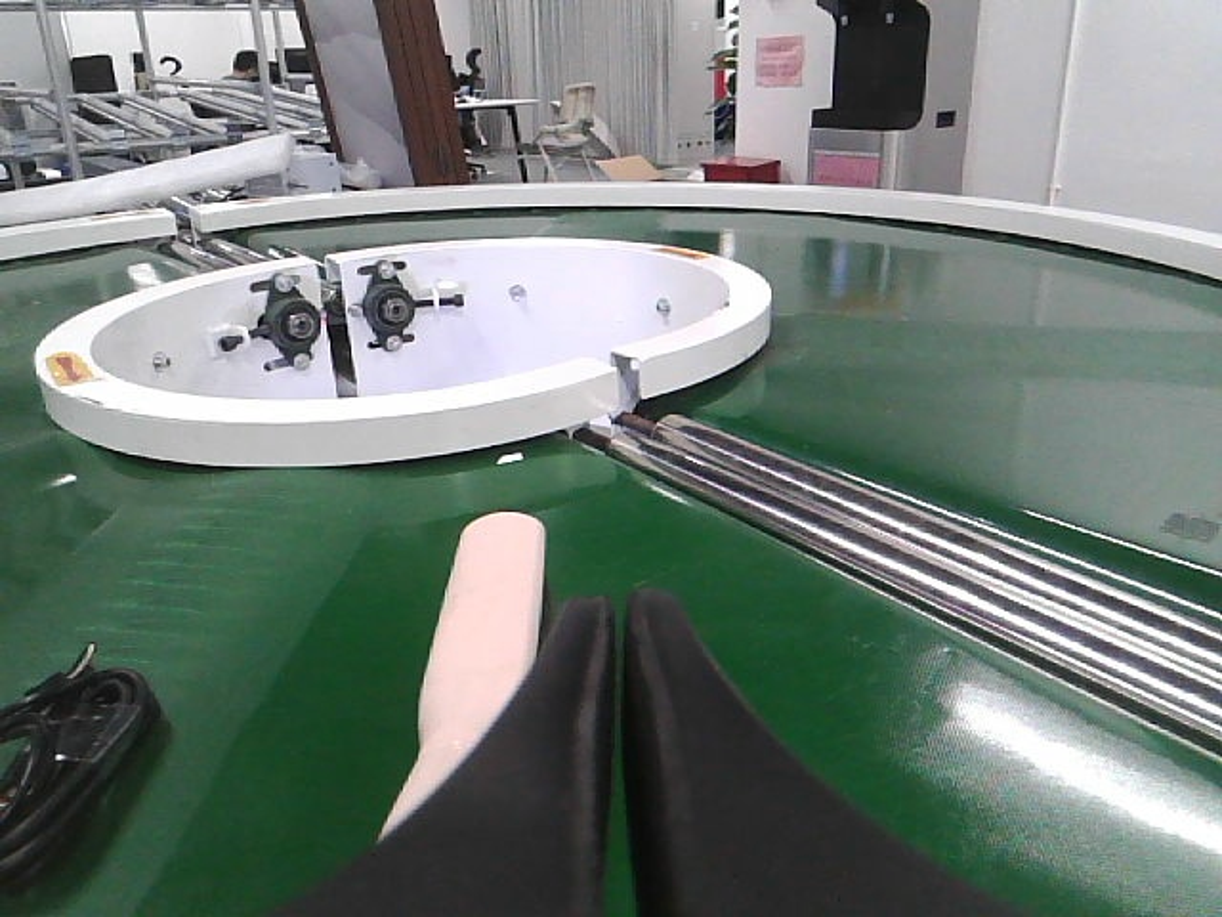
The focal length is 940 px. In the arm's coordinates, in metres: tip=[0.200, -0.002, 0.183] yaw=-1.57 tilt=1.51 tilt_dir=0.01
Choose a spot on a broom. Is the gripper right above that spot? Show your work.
Broom: pixel (480, 640)
Where the gripper would land: below the image
Offset right in the image ≈ -0.049 m
Offset up in the image ≈ 0.175 m
Image right, in the arm's axes = (cos(yaw), sin(yaw)) = (cos(-1.57), sin(-1.57)) = (0.001, -1.000)
Image up, in the arm's axes = (-sin(yaw), cos(yaw)) = (1.000, 0.001)
Move = offset right · image right + offset up · image up = -0.049 · (0.001, -1.000) + 0.175 · (1.000, 0.001) = (0.175, 0.049) m
Goal = tip + move = (0.200, -0.002) + (0.175, 0.049) = (0.375, 0.047) m
Distance to move = √(0.175² + 0.049²) = 0.182 m
Lined up (within 0.02 m)? 0.182 ≥ 0.02, so no
